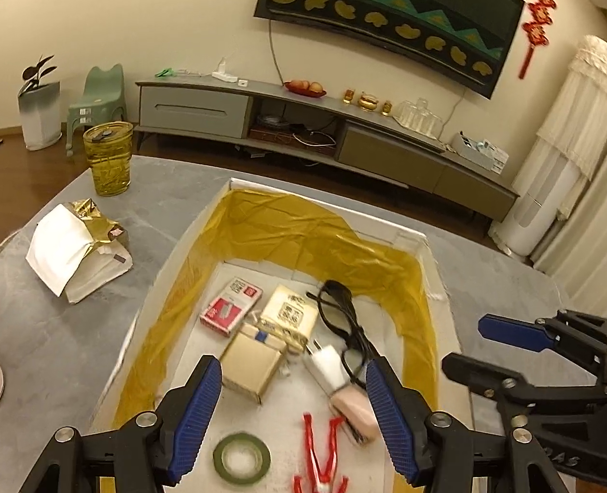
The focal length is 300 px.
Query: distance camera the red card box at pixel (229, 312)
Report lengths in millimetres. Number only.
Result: 294
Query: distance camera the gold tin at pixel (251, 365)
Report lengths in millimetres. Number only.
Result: 222
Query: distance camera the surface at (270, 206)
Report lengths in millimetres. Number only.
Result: 301
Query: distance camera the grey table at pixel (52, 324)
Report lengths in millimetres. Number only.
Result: 229
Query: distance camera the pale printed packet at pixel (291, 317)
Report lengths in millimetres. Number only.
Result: 292
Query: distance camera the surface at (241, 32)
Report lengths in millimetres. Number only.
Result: 1322
